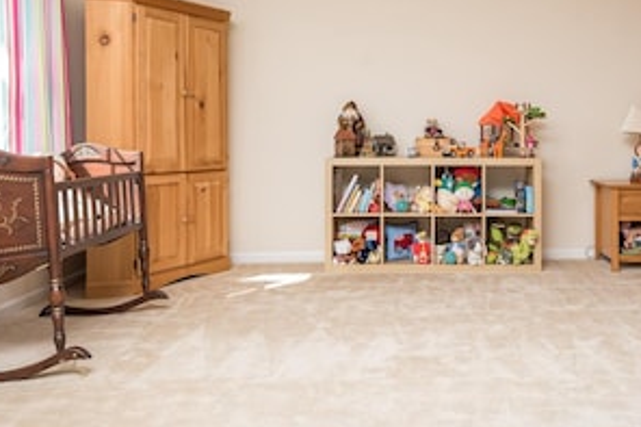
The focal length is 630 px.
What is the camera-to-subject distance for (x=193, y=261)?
13.7ft

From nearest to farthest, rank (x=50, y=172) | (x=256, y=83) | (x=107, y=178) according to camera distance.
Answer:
(x=50, y=172) → (x=107, y=178) → (x=256, y=83)

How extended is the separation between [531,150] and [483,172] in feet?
1.48

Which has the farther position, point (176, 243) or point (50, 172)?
point (176, 243)

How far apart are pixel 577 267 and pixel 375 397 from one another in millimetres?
2379

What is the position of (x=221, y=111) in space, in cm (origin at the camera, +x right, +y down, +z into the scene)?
(-63, -70, 433)

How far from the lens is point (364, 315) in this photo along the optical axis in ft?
10.6

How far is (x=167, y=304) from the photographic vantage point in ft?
11.8

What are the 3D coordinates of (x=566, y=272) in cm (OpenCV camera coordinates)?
(160, 38, 397)

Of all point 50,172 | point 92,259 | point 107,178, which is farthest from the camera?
point 92,259

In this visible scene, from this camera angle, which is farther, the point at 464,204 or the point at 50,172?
the point at 464,204

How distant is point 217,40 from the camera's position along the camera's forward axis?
13.9ft

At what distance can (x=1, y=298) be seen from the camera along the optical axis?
3514 mm

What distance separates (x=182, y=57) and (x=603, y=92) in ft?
9.44

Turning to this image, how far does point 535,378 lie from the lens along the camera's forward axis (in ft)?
7.63

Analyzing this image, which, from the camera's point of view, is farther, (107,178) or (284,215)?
(284,215)

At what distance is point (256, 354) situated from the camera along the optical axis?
2.76m

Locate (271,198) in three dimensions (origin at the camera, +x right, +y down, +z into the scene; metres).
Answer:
(-0.31, -0.13, 4.61)

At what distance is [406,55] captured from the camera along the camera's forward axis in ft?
14.3

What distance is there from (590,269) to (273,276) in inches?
80.6

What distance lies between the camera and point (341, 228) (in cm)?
437

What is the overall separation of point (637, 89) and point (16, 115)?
151 inches

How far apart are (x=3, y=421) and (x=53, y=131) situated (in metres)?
1.70
